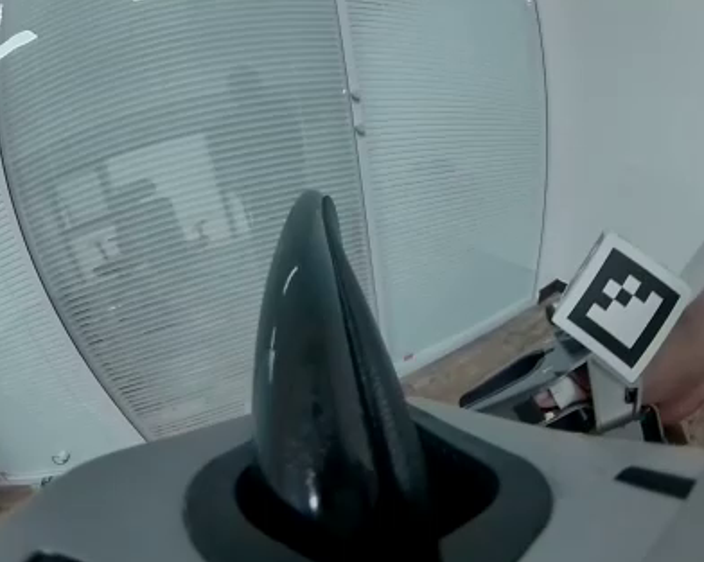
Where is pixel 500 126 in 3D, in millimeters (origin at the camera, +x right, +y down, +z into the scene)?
(724, -755, 1108)

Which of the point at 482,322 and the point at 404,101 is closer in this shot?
the point at 404,101

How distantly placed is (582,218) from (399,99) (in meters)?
1.472

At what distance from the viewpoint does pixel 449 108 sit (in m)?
0.977

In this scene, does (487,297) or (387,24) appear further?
(487,297)

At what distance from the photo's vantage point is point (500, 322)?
5.262 ft

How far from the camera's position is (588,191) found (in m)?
1.319

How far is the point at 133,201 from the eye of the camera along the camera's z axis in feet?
2.319

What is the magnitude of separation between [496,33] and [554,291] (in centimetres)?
181.0

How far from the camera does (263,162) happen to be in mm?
818

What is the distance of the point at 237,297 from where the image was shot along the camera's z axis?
0.947 m

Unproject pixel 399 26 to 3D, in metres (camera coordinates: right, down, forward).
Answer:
(0.172, -0.960, 0.772)

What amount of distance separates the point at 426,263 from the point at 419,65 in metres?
0.839

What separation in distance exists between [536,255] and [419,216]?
104.9 centimetres

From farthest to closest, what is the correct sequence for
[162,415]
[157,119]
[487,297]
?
[487,297] > [162,415] > [157,119]

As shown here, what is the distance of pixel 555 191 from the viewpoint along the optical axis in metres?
1.444

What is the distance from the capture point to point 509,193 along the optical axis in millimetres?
1279

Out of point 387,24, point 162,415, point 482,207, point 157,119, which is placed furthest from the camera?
point 482,207

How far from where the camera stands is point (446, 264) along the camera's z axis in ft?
4.146

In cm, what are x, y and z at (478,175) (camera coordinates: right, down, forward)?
(59.9, -50.1, 115.5)

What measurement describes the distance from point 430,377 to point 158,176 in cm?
144.6

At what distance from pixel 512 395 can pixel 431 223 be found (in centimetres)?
104.9
